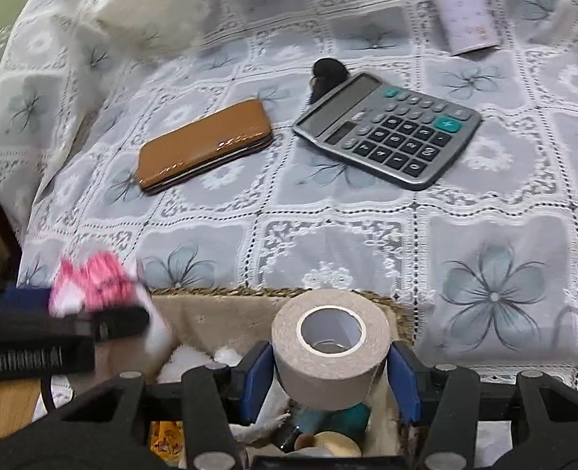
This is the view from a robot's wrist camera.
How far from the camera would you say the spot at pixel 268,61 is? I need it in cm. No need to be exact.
53

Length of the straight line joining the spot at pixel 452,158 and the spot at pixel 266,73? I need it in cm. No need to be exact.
31

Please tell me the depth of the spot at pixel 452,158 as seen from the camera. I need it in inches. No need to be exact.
12

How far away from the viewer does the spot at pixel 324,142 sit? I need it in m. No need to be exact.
0.35

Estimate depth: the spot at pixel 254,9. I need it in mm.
512

